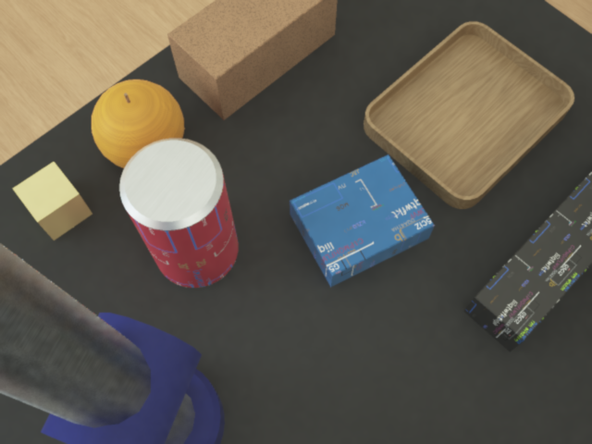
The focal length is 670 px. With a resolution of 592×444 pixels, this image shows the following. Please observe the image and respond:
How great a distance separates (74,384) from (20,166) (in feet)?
1.125

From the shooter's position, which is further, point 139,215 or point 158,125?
point 158,125

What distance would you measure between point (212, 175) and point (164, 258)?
0.079 meters

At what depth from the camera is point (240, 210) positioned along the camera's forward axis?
0.551 meters

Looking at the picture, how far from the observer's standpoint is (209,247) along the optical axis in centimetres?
46.0

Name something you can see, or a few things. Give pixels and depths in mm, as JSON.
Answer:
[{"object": "box", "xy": [360, 219], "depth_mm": 517}, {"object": "block", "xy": [53, 201], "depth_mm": 514}, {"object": "tray", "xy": [467, 113], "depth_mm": 584}, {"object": "can", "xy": [181, 210], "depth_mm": 417}]

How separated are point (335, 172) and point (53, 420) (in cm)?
31.0

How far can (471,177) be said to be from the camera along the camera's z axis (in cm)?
55.9

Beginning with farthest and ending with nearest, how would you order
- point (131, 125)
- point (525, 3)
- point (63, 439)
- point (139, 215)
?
point (525, 3), point (131, 125), point (139, 215), point (63, 439)

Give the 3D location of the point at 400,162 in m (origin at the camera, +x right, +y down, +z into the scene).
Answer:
(0.088, -0.050, 0.566)

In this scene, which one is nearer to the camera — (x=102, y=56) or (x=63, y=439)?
(x=63, y=439)

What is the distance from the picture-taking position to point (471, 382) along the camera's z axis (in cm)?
49.4

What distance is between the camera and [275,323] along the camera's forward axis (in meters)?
0.513

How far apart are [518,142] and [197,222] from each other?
0.301 metres

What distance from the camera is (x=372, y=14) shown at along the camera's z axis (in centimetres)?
63.2

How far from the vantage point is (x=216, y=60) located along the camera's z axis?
21.16 inches

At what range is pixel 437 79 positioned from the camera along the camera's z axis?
1.963 ft

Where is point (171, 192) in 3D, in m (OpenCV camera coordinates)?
(-0.078, -0.018, 0.422)
